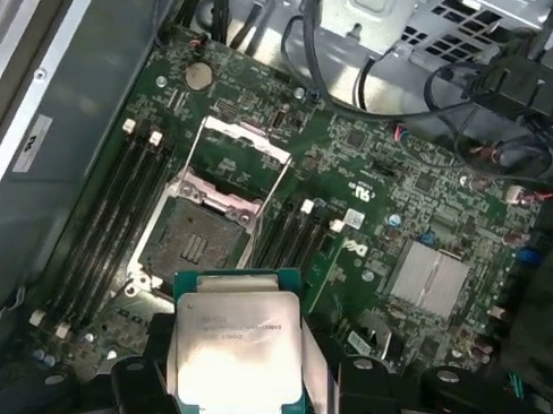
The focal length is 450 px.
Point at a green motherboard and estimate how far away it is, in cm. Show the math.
Location: (402, 246)
Opposite edges: (89, 181), (480, 362)
Apparent size = sqrt((480 - 89)**2 + (362 - 181)**2) = 431 px
Physical size ~ 30.8 cm
Depth = focal length * physical size / apparent size = 450 * 30.8 / 431 = 32.2 cm
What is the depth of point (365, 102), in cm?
34.2
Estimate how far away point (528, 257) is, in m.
0.313
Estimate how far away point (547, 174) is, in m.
0.323
